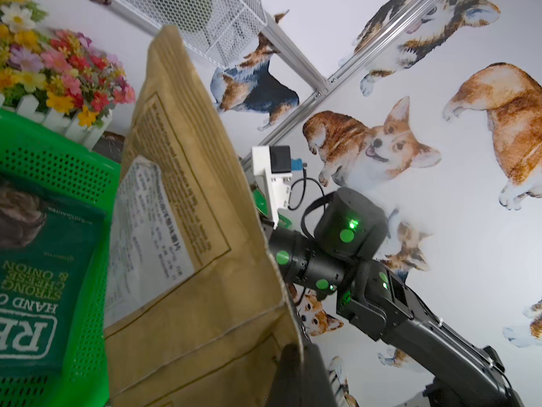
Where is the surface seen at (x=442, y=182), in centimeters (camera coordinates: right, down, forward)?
(45.4, -5.3, 65.5)

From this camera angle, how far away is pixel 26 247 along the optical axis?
0.422 metres

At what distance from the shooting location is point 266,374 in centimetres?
9.1

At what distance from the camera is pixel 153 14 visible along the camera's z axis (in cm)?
38.7

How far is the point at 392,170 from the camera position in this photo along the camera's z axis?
73.6 cm

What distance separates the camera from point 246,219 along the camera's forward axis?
0.324 feet

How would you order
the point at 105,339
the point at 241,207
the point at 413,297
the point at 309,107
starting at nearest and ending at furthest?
1. the point at 241,207
2. the point at 105,339
3. the point at 413,297
4. the point at 309,107

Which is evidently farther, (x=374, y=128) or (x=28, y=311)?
(x=374, y=128)

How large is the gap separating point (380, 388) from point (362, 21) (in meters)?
0.953

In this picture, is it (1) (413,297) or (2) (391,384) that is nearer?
(1) (413,297)

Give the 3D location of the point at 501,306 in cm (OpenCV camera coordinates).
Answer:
(53.9, 22.6, 56.0)

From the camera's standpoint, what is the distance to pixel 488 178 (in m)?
0.593

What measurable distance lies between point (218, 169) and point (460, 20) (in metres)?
0.869

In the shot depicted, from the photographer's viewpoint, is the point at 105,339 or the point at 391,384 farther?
the point at 391,384

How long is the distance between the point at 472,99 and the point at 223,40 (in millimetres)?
611

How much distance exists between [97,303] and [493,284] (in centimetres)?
80.2

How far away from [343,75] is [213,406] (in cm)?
87.8

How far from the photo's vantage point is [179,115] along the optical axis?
11.4 centimetres

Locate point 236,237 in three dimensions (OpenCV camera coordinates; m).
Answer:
(-0.012, 0.012, 0.099)

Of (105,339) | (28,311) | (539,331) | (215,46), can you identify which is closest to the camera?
(105,339)

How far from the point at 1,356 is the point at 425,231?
0.805m

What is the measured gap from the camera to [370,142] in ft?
2.560

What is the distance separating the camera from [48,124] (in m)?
0.487
